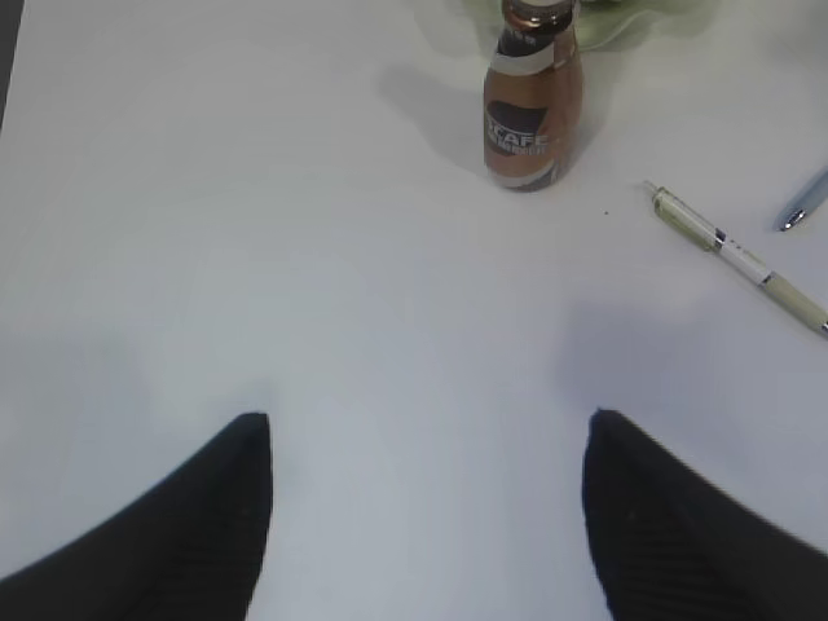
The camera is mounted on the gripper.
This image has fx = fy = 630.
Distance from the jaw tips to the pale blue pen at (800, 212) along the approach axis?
286 millimetres along the approach axis.
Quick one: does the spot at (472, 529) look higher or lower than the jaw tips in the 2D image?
The spot at (472, 529) is lower in the 2D image.
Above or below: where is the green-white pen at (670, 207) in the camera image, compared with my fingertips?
The green-white pen at (670, 207) appears above the fingertips in the camera image.
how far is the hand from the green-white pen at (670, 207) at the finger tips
339 millimetres.
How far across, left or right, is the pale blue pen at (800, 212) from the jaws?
I'd say 233 millimetres to the right.
